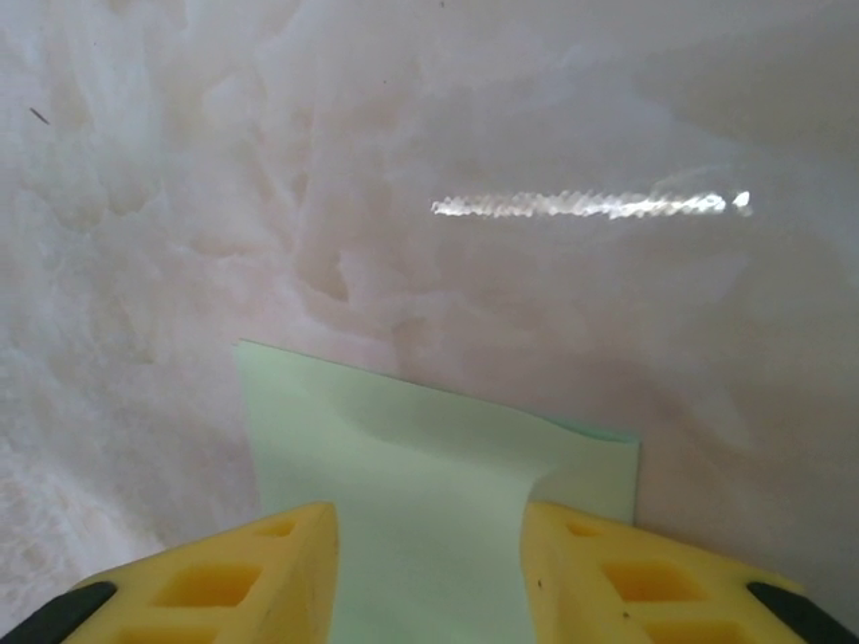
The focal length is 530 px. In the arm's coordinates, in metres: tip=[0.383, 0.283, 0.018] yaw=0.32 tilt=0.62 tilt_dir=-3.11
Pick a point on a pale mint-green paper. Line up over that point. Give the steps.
Pale mint-green paper: at (431, 472)
Spot straight below the gripper: (459, 502)
Gap right in the picture ~ -0.006 m
Gap up in the picture ~ 0.004 m
Picture right, in the arm's axes = (cos(yaw), sin(yaw)) = (cos(0.32), sin(0.32)) = (0.949, 0.315)
Picture up, in the arm's axes = (-sin(yaw), cos(yaw)) = (-0.315, 0.949)
Move = gap right * picture right + gap up * picture up = -0.006 * (0.949, 0.315) + 0.004 * (-0.315, 0.949) = (-0.007, 0.002) m
Goal = tip + move = (0.383, 0.283) + (-0.007, 0.002) = (0.376, 0.285) m
Length of the move = sqrt((-0.007)**2 + 0.002**2) = 0.007 m
Already lined up (within 0.02 m)? 0.007 < 0.02, so yes
